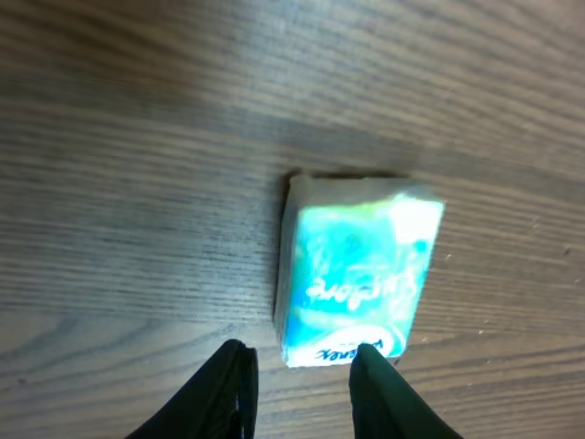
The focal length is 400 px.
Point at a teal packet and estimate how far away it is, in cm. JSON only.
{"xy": [360, 223], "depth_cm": 13.0}
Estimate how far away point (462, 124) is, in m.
0.151
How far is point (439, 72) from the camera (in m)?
0.139
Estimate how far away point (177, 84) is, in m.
0.124
